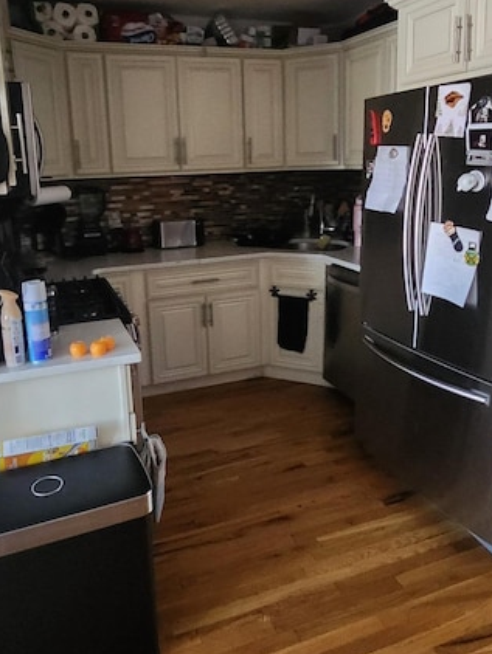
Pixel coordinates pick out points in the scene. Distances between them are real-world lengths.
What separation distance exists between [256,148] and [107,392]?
2.29m

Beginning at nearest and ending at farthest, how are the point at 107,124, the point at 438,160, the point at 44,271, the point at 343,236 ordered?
the point at 438,160, the point at 44,271, the point at 107,124, the point at 343,236

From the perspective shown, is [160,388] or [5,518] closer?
[5,518]

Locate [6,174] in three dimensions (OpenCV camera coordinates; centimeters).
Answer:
(-66, -43, 135)

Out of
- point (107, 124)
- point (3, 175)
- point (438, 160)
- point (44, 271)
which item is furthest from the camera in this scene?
point (107, 124)

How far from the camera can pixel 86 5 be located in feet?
9.08

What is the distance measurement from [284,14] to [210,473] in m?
2.89

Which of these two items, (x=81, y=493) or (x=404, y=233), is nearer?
(x=81, y=493)

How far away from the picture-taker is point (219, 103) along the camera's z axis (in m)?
3.20

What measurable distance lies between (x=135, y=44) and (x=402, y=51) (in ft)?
5.31

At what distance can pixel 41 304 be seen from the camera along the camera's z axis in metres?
1.52

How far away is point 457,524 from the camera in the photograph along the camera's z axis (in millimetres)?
2242

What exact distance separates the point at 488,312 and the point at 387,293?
0.48 metres

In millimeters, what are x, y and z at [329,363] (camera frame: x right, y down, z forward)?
(485, 181, 3227)

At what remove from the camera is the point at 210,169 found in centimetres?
332

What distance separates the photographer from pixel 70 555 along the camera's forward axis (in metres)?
1.43

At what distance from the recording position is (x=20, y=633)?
57.0 inches

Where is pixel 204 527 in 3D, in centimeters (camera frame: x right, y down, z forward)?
(-18, 77, 223)

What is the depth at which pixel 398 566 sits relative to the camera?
2.05m

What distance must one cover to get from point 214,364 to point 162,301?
21.6 inches

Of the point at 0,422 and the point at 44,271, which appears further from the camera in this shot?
the point at 44,271

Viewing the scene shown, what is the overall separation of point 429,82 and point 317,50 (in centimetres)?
137

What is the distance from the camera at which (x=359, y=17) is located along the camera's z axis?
3.19 meters
